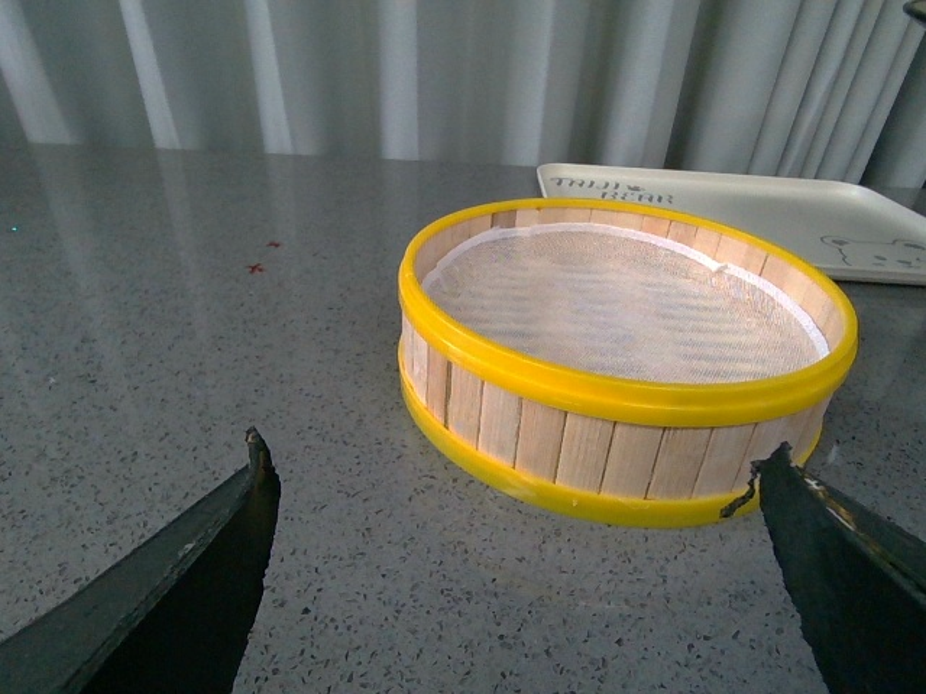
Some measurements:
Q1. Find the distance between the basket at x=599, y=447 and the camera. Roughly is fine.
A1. Roughly 9 inches

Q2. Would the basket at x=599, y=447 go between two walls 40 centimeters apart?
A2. Yes

